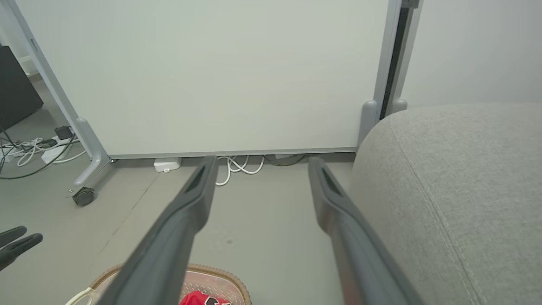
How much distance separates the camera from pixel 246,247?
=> 22.7 in
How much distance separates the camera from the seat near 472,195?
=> 8.6 in
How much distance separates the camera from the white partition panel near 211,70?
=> 24.6 in
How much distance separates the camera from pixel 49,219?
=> 27.6 in
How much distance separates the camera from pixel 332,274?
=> 19.9 in
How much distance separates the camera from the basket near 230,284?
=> 14.6 in
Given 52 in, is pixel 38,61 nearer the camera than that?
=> yep
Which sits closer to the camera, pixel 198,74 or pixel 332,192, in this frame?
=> pixel 332,192
